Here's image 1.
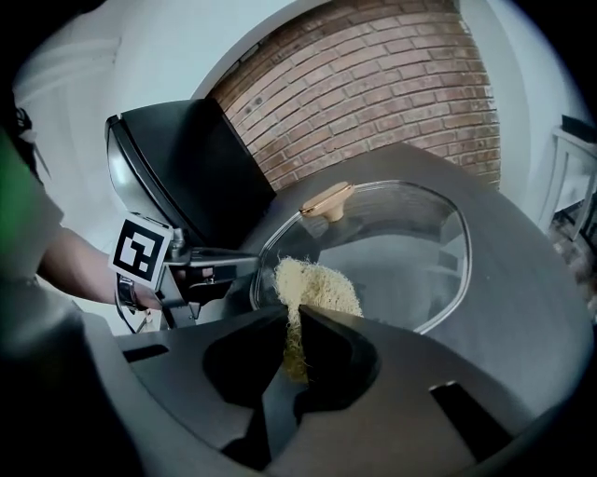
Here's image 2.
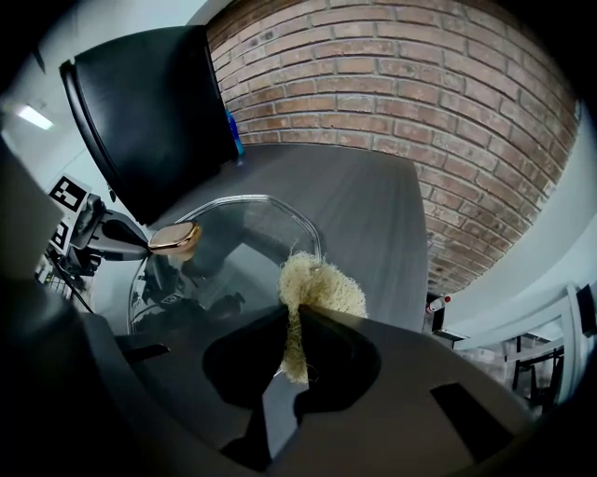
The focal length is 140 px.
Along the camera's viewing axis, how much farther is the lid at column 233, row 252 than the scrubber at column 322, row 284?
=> roughly 7.0 cm
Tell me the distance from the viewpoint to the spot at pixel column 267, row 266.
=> roughly 16.1 cm
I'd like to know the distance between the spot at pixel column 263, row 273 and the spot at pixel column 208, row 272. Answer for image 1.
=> roughly 8.9 cm
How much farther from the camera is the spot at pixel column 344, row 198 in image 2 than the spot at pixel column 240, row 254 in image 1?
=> 3.2 cm
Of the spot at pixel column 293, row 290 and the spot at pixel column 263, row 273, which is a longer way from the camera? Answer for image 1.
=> the spot at pixel column 263, row 273
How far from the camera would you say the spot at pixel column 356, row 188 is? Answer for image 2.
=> roughly 25.0 cm
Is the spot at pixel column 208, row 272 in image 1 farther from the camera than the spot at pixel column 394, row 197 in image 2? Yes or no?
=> no
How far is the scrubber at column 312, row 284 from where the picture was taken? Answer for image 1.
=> roughly 11.4 cm
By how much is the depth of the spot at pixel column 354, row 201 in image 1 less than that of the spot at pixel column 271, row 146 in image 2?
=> 26.9 cm
